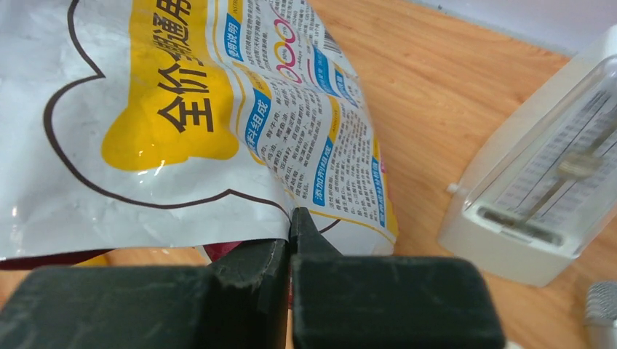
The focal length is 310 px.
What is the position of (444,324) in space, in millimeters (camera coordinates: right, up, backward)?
(13, -14, -29)

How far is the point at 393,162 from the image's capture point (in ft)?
1.149

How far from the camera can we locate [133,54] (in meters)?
0.113

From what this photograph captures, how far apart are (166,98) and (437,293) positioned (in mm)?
107

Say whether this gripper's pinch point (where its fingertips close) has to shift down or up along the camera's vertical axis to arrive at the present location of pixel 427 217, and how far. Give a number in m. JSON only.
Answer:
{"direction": "down", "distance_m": 0.027}

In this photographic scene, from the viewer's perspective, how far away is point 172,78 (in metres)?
0.115

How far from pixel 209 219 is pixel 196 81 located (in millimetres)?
56

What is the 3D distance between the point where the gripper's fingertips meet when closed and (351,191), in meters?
0.056

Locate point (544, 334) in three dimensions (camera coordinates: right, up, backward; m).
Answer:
(0.193, -0.131, -0.249)

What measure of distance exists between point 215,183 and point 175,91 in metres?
0.038

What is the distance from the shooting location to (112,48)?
0.111m

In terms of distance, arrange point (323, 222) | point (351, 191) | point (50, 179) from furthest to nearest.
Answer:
point (351, 191)
point (323, 222)
point (50, 179)

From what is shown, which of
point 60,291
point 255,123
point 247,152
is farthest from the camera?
point 255,123

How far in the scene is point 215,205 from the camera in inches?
4.01

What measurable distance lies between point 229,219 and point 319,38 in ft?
0.607

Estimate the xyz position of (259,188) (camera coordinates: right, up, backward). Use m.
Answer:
(-0.016, -0.006, -0.112)

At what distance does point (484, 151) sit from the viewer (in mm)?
270

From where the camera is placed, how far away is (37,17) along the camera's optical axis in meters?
0.104

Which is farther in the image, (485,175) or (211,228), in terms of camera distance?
(485,175)

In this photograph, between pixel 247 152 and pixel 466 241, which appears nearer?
pixel 247 152

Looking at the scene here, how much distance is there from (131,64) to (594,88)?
0.655 feet

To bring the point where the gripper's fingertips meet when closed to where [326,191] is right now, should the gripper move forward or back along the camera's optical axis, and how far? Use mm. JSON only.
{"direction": "forward", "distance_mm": 26}

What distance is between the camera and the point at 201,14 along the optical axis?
162mm

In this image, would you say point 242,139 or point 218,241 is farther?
point 242,139

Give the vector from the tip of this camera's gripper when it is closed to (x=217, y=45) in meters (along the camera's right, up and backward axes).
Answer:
(-0.039, 0.084, -0.012)

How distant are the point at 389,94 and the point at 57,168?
0.372 m

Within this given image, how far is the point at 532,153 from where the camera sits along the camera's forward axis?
0.599 ft
